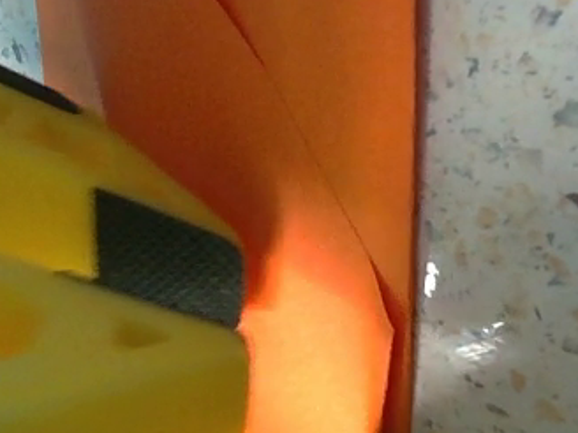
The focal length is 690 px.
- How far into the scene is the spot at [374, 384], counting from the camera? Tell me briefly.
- The spot at [374, 384] lies at roughly 8.7cm from the camera.
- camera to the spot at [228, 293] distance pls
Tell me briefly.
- The distance between the lens and the spot at [228, 293] is 9.7cm.
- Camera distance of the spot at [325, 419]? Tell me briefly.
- Measured from the camera, the spot at [325, 419] is 9.5cm away.
